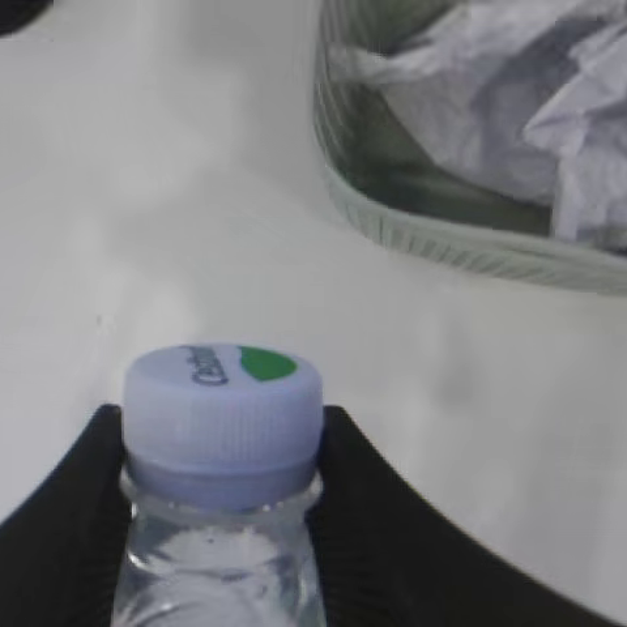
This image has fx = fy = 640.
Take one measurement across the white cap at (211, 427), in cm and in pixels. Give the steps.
Actual size: about 3.1 cm
Edges: (123, 427), (321, 427)
Size in the image = 321 - 123 = 198 px
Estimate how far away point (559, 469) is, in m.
0.251
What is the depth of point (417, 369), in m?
0.266
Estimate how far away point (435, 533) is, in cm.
7.6
